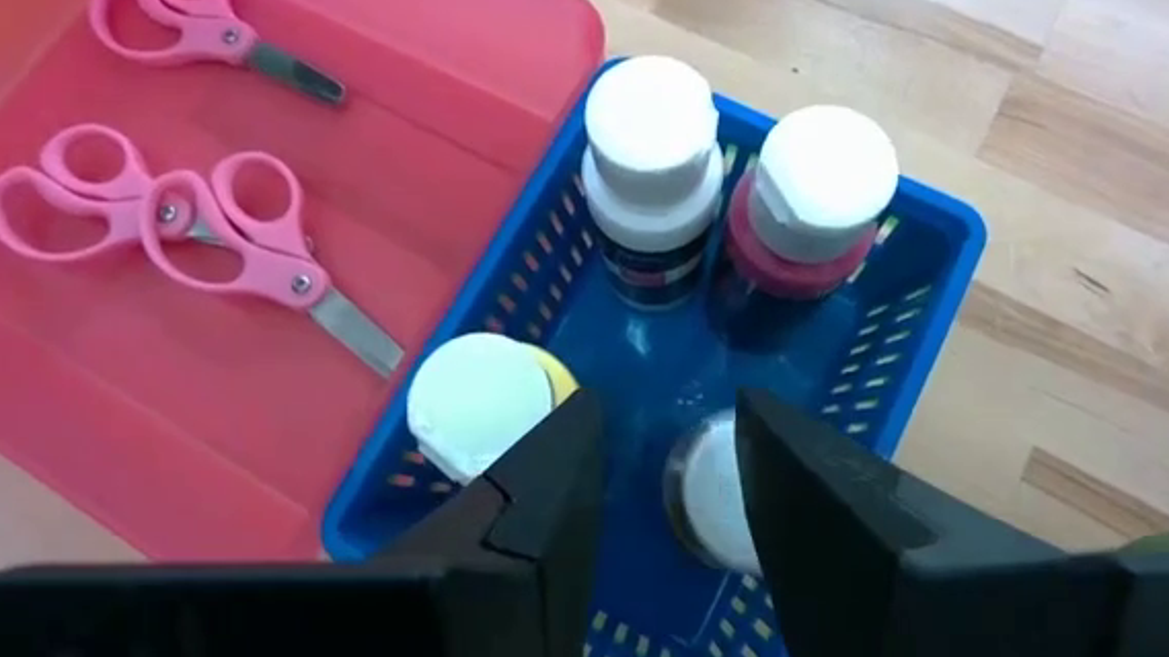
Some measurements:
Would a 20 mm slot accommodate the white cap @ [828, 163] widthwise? No
